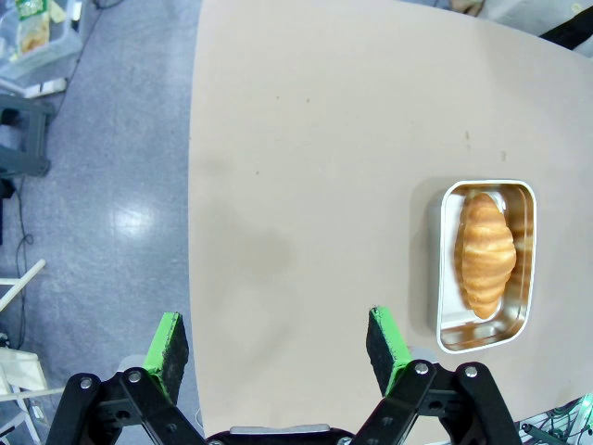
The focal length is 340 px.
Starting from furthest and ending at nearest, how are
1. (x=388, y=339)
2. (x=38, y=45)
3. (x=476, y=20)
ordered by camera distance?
1. (x=38, y=45)
2. (x=476, y=20)
3. (x=388, y=339)

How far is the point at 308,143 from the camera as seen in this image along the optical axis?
35.2 cm

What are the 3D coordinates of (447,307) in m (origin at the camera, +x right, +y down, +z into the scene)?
(0.192, 0.094, 0.369)

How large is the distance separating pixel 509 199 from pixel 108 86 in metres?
1.395

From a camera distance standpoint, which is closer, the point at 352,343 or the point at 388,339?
the point at 388,339

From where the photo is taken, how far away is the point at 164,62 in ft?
3.742

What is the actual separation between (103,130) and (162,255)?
1.852ft

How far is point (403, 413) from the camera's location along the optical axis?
0.077 meters

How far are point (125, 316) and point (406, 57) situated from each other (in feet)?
4.444

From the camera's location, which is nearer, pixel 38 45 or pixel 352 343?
pixel 352 343

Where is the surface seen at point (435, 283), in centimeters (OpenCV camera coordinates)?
(16.9, 6.2, 36.2)

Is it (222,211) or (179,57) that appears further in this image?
(179,57)

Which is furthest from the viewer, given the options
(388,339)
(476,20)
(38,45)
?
(38,45)

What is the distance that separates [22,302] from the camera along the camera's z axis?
126.1 centimetres

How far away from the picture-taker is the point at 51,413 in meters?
1.306

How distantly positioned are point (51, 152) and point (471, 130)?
1.515m

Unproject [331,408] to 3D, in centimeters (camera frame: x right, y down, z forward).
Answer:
(5.4, 22.8, 38.7)

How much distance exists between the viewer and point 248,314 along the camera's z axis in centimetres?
37.2

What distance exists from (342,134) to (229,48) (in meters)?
0.162

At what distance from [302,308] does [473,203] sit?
0.749ft

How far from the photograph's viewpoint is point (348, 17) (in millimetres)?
335

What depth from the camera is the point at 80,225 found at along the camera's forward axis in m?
1.215

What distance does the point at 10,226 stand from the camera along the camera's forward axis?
1.217 m
